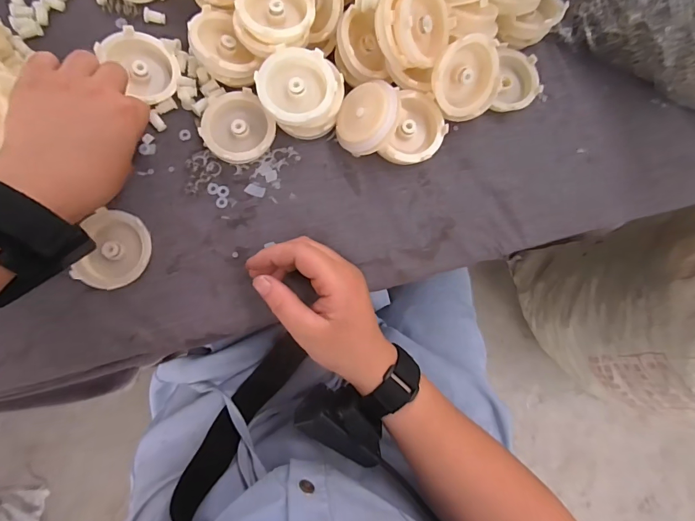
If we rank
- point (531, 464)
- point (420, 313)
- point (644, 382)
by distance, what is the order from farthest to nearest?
point (531, 464) → point (644, 382) → point (420, 313)

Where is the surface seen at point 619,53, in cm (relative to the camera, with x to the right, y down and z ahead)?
(24.3, -18.6, 35.5)

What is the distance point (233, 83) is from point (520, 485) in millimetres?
387

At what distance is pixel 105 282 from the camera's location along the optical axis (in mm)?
300

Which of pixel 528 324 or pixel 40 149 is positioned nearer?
pixel 40 149

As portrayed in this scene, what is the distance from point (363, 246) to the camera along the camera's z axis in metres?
0.331

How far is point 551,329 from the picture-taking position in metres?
0.934

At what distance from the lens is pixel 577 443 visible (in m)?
1.040

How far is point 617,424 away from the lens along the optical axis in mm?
1059

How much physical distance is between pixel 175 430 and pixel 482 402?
0.328 m

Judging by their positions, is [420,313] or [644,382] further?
[644,382]

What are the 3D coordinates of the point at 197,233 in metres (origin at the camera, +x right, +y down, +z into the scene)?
(-0.121, -0.022, 0.319)

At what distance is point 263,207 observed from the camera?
0.329 m

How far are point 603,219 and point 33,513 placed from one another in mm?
1186

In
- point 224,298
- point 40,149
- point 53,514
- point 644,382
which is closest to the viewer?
point 40,149

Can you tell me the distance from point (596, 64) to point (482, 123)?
5.12 inches

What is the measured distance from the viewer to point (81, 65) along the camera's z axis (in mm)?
254

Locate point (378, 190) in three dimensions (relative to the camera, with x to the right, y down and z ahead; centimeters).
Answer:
(2.6, -6.1, 34.0)

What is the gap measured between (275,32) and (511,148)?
0.728ft

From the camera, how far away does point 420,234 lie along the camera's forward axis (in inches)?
13.26

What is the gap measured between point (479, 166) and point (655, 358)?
50.9 cm

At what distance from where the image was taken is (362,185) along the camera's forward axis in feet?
1.117

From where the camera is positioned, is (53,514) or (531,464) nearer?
(53,514)
